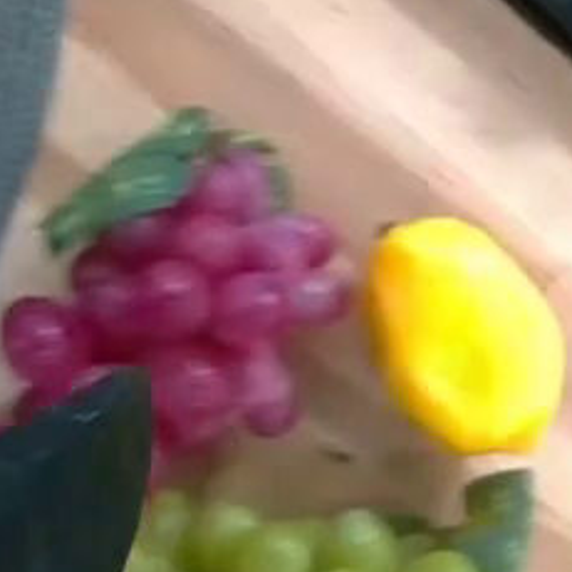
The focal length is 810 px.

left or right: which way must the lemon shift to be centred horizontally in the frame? left
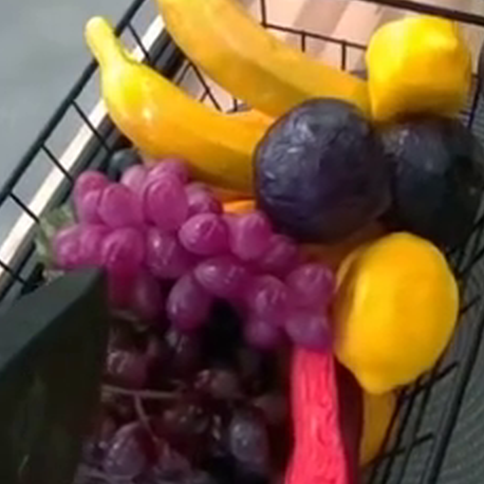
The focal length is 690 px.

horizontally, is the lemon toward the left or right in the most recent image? right
